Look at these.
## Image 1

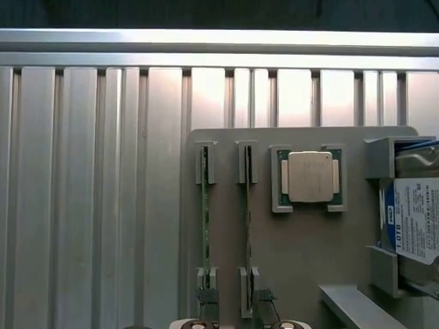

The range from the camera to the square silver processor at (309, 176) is 28.6 cm.
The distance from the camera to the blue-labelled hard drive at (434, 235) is 21.7 cm.
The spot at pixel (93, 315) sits 29.6 cm from the camera.
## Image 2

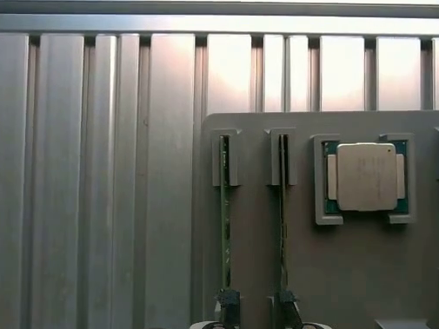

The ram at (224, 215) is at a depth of 21.5 cm.
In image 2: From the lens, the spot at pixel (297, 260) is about 22.3 cm away.
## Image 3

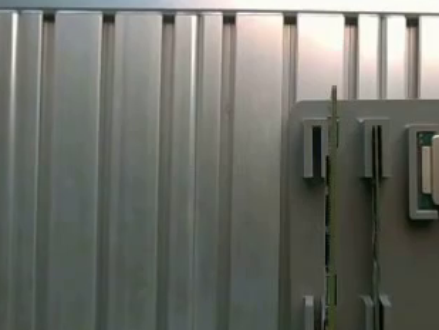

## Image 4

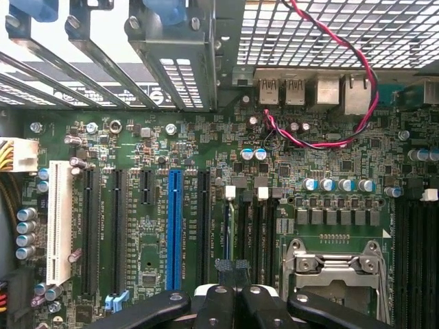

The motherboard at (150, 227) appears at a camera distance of 19.8 cm.
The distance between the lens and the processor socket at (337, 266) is 19.1 cm.
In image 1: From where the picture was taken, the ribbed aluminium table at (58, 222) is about 30.3 cm away.
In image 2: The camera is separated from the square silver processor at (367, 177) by 21.0 cm.
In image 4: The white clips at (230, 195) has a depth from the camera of 17.9 cm.
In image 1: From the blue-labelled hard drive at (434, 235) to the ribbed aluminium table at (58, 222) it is 29.9 cm.
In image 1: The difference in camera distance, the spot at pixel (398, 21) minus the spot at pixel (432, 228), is 98.7 cm.
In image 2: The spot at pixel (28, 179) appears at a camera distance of 24.5 cm.
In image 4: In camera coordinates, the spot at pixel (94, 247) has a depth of 19.3 cm.
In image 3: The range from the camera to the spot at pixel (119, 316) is 37.1 cm.
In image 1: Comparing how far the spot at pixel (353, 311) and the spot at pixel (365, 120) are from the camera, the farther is the spot at pixel (365, 120).
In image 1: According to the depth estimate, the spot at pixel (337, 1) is 120.4 cm from the camera.
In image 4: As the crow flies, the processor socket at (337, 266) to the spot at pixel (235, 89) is 14.4 cm.
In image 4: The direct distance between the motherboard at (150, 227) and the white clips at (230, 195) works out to 6.6 cm.
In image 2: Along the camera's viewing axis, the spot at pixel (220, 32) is 24.4 cm out.
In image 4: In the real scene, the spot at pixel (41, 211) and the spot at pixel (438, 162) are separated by 29.4 cm, point to point.
